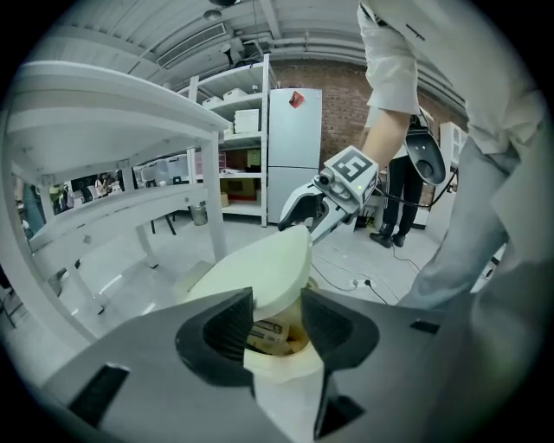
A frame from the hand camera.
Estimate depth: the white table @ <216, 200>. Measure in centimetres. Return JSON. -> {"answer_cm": 43.5}
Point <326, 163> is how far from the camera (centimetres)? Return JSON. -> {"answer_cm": 22.0}
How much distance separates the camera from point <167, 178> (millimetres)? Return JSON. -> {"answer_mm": 1450}
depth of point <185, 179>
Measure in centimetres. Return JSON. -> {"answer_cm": 155.7}
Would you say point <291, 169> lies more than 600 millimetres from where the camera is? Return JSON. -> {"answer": true}
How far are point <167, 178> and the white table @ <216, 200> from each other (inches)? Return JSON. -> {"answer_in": 67.7}
